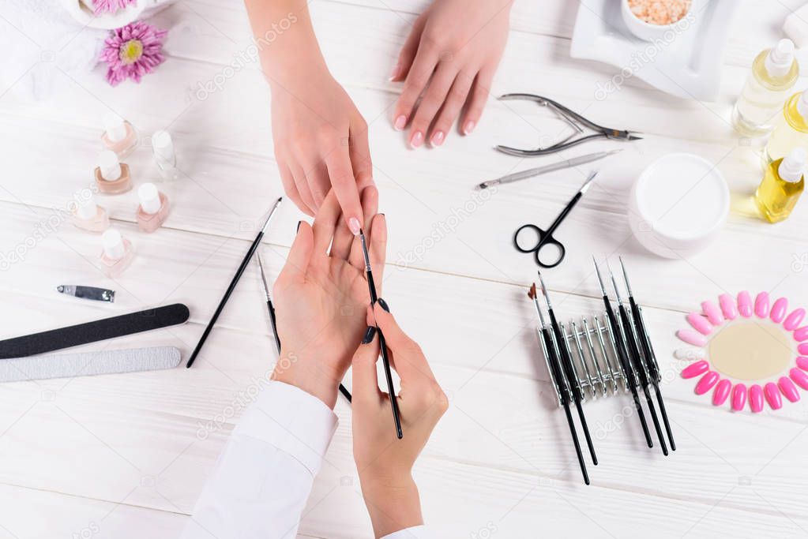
Operator: What's the overall length of the set of nail art brushes? Reply in plain English.
Robot: About 0.176 metres, I think.
Operator: How long is the nail art brush at <381, 338> please? Reply in plain English.
Robot: That's around 0.160 metres.
Operator: Planning a pinch grasp: is the bottle with pump dispenser at <766, 91> narrower than the 0.07 metres finger gap?
Robot: yes
Operator: From this vantage point, how far off is the white sleeve cuff at <290, 423>? Reply in plain English.
Robot: About 0.808 metres.
